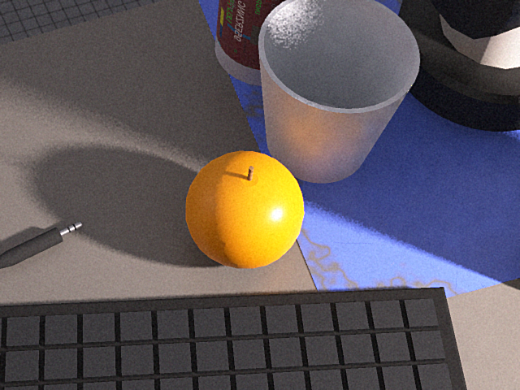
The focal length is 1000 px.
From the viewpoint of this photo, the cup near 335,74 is 61 centimeters away.
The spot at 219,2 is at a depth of 61 centimeters.
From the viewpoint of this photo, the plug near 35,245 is 55 centimeters away.
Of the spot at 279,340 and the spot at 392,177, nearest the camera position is the spot at 279,340.
